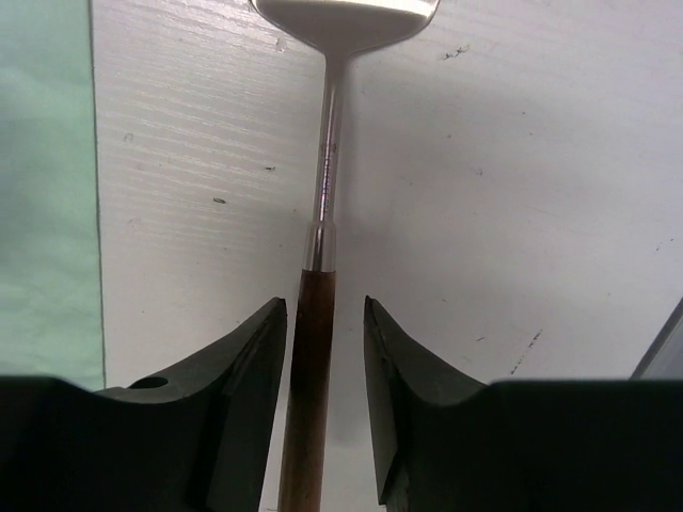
pixel of the spatula handle: (x=322, y=159)
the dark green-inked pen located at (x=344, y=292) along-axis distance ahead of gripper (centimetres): Not found.
